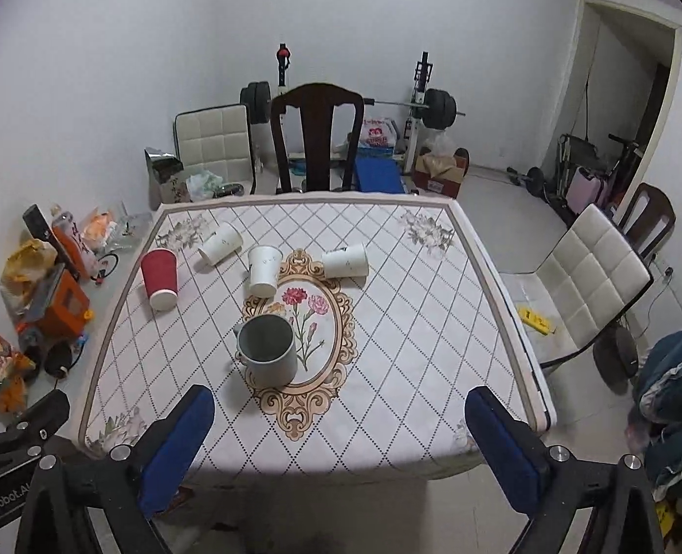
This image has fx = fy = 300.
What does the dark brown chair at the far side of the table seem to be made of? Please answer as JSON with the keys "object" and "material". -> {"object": "dark brown chair", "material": "wood"}
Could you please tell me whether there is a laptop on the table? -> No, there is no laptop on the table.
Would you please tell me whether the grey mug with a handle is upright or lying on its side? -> The grey mug is standing upright.
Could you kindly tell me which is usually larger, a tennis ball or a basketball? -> A basketball is larger than a tennis ball.
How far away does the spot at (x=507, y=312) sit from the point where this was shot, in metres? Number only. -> 0.604
